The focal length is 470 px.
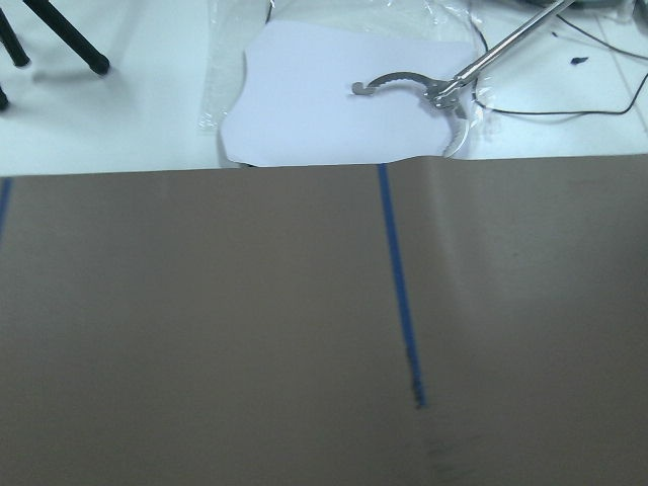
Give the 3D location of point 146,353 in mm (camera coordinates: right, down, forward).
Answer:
(-162, 98, 428)

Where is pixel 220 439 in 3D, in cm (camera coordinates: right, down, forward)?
(-8.8, 16.4, 39.9)

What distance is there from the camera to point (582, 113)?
2.234 feet

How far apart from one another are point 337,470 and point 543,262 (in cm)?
27.8

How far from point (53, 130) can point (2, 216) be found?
0.221m

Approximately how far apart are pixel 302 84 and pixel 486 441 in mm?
521

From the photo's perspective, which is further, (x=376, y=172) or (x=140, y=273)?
(x=376, y=172)

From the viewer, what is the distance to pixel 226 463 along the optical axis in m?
0.391

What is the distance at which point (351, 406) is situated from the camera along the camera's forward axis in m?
0.410

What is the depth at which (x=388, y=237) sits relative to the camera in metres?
0.478

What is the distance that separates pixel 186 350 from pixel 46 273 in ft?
0.540

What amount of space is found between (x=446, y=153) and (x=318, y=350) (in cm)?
34.8

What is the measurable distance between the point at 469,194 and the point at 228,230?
255 mm

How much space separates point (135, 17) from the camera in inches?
29.39

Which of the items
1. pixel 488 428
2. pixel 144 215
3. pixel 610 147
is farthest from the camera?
pixel 610 147

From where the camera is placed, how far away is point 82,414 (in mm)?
407

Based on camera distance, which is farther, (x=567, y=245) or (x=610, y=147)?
(x=610, y=147)

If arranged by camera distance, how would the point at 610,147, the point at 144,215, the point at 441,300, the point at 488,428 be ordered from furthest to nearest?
1. the point at 610,147
2. the point at 144,215
3. the point at 441,300
4. the point at 488,428

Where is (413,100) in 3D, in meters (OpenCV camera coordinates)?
(0.128, -0.208, 0.675)

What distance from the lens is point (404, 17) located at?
751 mm

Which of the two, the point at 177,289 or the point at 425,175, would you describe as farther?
the point at 425,175

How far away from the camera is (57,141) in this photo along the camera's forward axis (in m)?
0.650

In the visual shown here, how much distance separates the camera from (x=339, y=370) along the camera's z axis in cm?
42.3
